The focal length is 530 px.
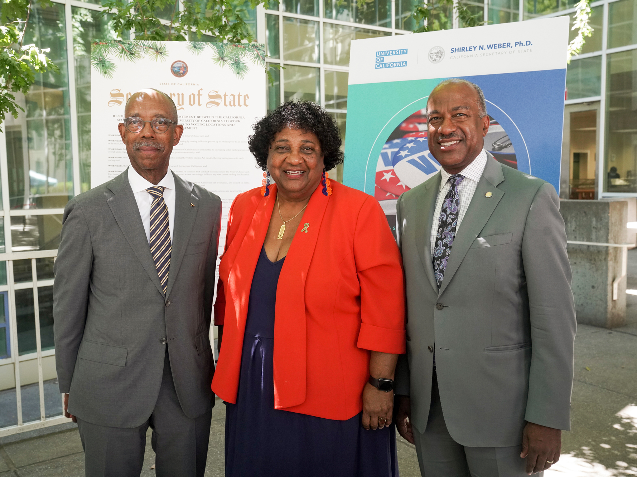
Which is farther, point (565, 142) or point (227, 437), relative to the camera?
point (565, 142)

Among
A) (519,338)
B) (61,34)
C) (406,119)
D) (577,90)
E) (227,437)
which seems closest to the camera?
(519,338)

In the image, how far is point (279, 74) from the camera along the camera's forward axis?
23.8ft

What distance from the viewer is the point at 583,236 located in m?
6.56

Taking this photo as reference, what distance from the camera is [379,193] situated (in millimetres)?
3484

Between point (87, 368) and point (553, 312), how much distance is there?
1.79 m

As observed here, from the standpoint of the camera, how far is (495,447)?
1.96 metres

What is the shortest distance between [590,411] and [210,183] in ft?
11.4

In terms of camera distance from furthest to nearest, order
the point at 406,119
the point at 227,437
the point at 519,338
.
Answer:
1. the point at 406,119
2. the point at 227,437
3. the point at 519,338

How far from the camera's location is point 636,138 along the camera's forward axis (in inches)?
448

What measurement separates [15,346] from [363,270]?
2.82 m

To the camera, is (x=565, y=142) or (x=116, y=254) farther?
(x=565, y=142)

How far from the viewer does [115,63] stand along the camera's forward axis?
356 cm

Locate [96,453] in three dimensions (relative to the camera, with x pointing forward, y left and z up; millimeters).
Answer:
(2173, 906, -879)

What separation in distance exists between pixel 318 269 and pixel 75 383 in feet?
3.62

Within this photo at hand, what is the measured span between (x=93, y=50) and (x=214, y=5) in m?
1.65

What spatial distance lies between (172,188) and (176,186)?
0.06 ft

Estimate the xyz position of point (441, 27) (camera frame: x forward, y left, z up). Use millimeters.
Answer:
(7229, -1675, 2876)

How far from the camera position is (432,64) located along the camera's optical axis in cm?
320

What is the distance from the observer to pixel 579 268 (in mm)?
6567

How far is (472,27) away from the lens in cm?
298

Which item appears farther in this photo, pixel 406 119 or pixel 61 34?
pixel 61 34

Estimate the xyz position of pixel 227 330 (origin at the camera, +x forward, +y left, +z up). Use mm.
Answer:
(2205, 379, -382)
